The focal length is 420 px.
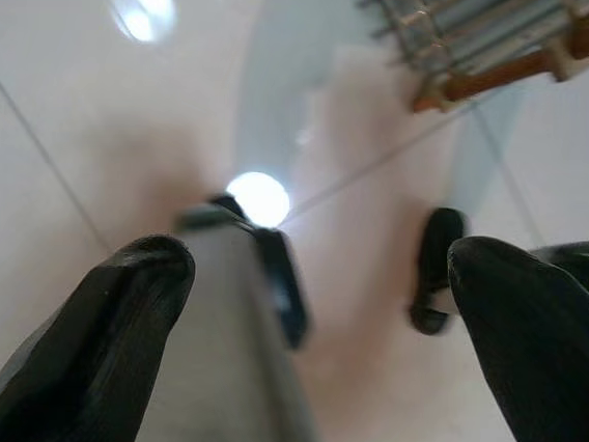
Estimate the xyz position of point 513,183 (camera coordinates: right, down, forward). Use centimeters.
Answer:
(35.5, -6.1, 68.8)

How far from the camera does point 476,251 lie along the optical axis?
9.3 centimetres

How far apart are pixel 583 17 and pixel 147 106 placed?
1.683 ft

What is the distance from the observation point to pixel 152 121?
0.594m

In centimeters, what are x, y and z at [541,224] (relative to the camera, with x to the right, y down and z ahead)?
(41.0, 0.6, 70.6)

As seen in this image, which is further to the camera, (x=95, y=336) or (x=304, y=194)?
(x=304, y=194)

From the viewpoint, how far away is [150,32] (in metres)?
0.579

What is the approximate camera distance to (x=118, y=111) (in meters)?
0.586

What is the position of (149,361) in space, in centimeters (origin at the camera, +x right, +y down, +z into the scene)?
(-2.8, 2.7, 8.0)

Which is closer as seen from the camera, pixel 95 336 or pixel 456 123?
pixel 95 336

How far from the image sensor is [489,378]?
8.7 centimetres

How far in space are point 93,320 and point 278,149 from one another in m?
0.574

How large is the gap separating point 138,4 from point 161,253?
0.605 metres

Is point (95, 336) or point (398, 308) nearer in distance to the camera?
point (95, 336)

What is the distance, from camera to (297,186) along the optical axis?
637mm

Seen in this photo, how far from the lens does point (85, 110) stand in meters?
0.580

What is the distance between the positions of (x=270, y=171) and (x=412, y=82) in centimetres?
25.5

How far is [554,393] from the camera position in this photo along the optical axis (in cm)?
6.8

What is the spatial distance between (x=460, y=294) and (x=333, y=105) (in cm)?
56.3

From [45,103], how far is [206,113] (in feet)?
0.733

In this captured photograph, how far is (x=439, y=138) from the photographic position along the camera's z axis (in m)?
0.657
